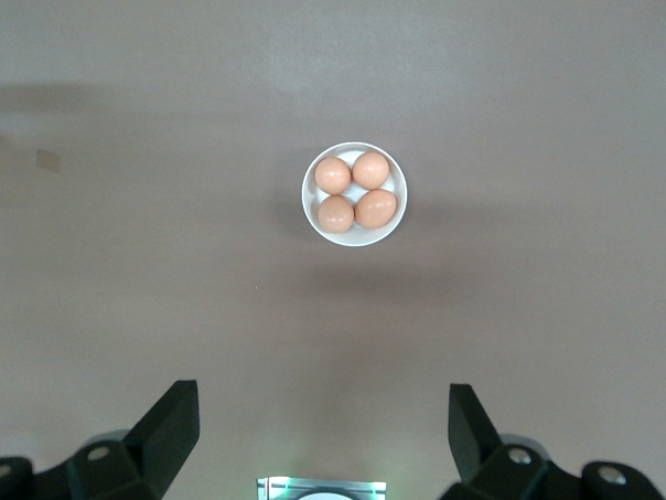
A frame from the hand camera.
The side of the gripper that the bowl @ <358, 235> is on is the right.
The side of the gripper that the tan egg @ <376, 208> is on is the right.
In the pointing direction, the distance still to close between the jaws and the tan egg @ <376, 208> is 33.4 centimetres.
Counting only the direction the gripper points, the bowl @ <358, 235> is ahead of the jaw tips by 34.7 centimetres.
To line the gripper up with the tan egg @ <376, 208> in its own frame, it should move 3.8 centimetres to the right and 5.4 centimetres up.
